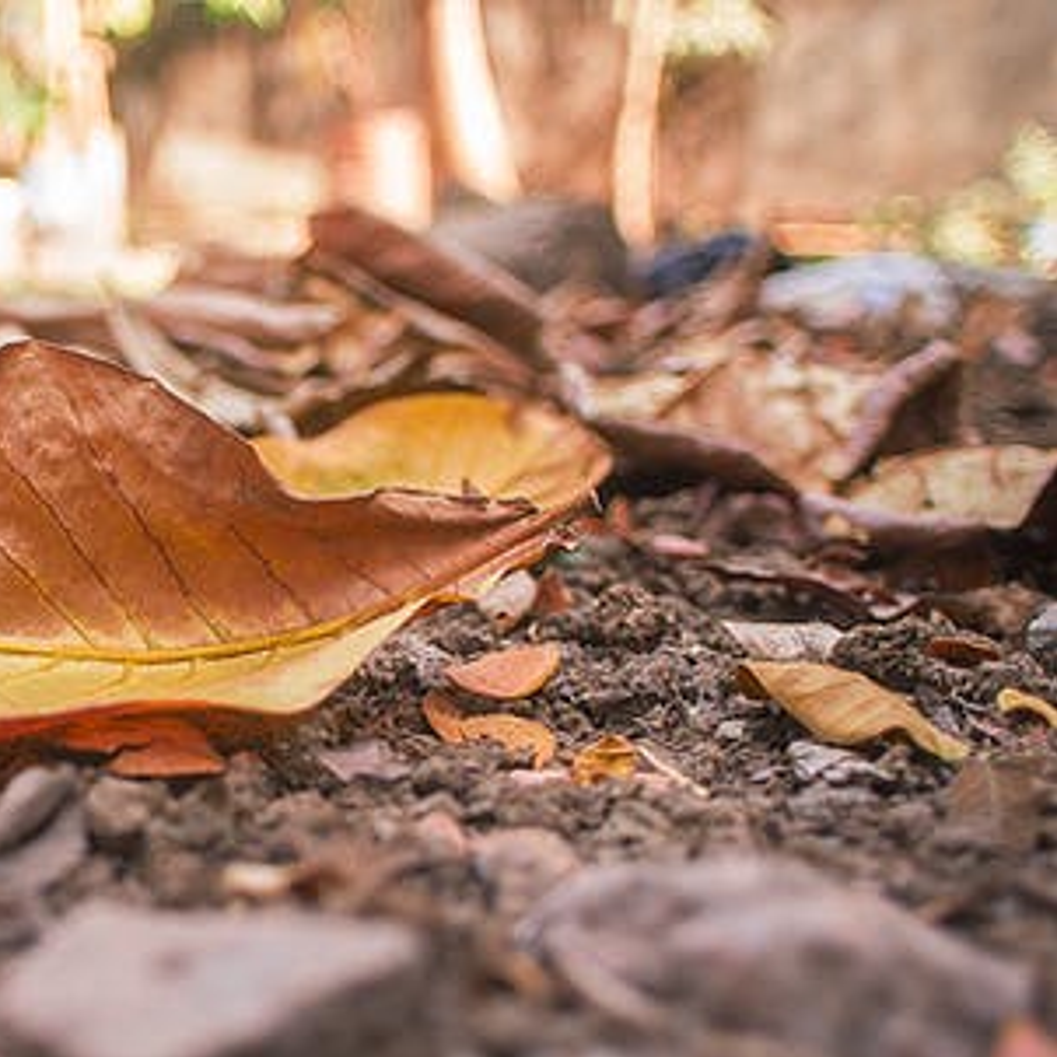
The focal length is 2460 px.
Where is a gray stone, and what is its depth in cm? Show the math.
Location: (778, 957)
Edge pixels: (537, 908), (1027, 1009)
Apparent size = √((1027 − 537)² + (1009 − 908)²) = 500 px
Real size ≈ 5.7 cm
Distance = focal length × real size ÷ apparent size = 2460 × 5.7 ÷ 500 = 28.0 cm
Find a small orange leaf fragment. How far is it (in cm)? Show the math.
Location: (845, 705)
Edge pixels: (740, 670), (967, 747)
Apparent size = √((967 − 740)² + (747 − 670)²) = 240 px
Real size ≈ 3.7 cm
Distance = focal length × real size ÷ apparent size = 2460 × 3.7 ÷ 240 = 37.9 cm
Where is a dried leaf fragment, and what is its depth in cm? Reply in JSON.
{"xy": [26, 561], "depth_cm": 36.1}
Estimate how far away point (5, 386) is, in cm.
36.2
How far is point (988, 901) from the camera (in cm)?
31.1
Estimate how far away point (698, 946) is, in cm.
28.3
